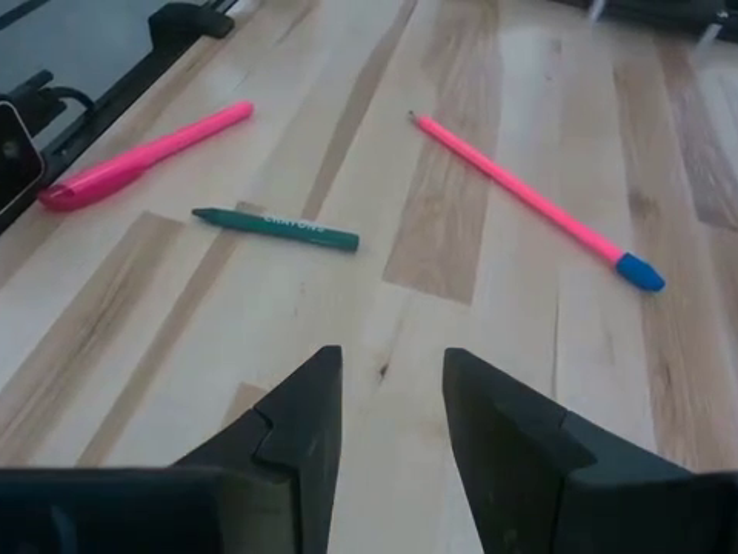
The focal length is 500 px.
Depth-wise, of point column 589, row 102 and point column 14, row 316, the nearer is point column 14, row 316.
From the lens, point column 383, row 219 is about 28.1cm away.
Point column 597, row 85 and point column 723, row 230 are 16.0cm apart.
From the camera's viewpoint, the farther of point column 723, row 230 and point column 172, row 186 is point column 723, row 230.
Looking through the camera, point column 597, row 85 is about 41.0cm away.
The 3D distance between point column 172, row 186 and point column 14, row 316 comes to 10.3cm.
In camera coordinates, point column 557, row 111 has a depth of 37.7cm.
The actual distance between point column 383, row 219 and point column 589, row 102 is close to 22.1cm.
